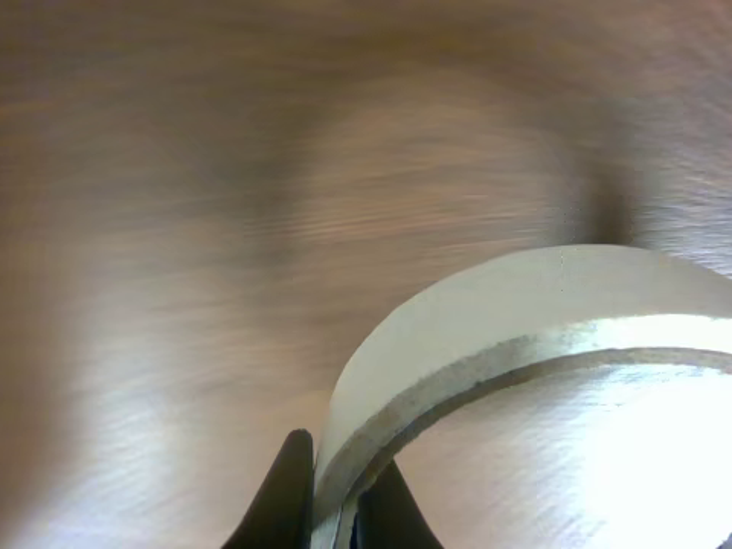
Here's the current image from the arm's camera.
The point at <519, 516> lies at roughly 156 mm from the camera.
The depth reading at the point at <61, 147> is 134 mm.
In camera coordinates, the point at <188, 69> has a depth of 121 mm.
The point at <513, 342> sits 64 mm from the camera.
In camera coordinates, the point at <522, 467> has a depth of 149 mm.
